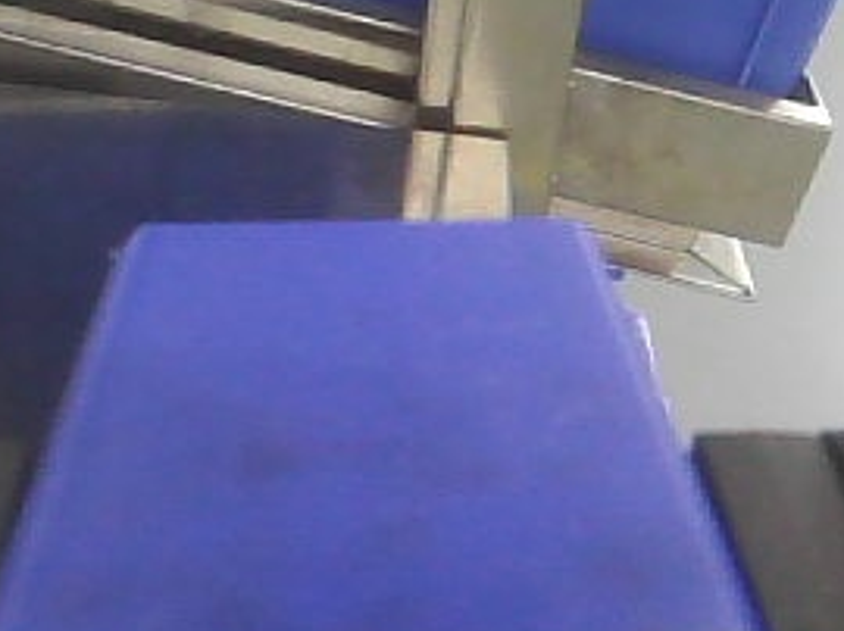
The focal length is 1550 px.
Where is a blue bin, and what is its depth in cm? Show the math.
Location: (373, 626)
Edge pixels: (1, 571), (736, 571)
Size in pixels = 736 - 1 = 735 px
Physical size ~ 4.0 cm
Depth = focal length * physical size / size in pixels = 1550 * 4.0 / 735 = 8.4 cm
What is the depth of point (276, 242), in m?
0.122
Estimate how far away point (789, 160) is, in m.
0.711
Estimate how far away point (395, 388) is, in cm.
10.1
